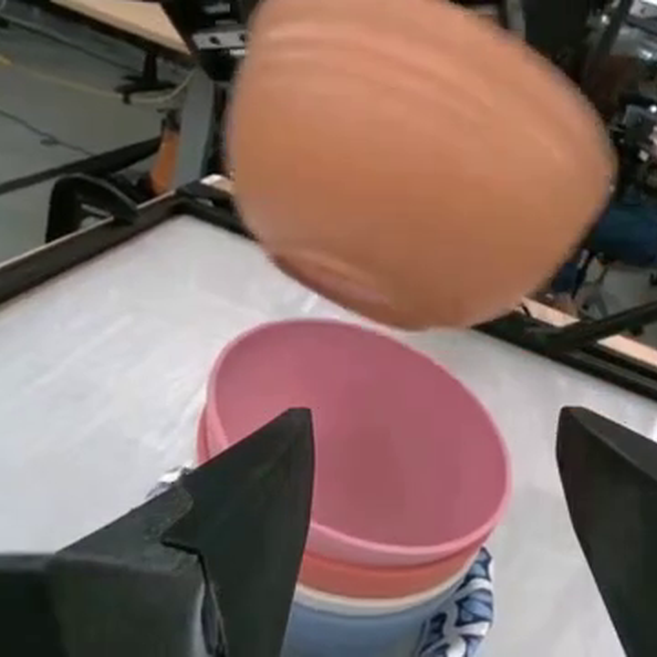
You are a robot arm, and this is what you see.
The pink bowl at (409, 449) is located 21 cm from the end effector's fingertips.
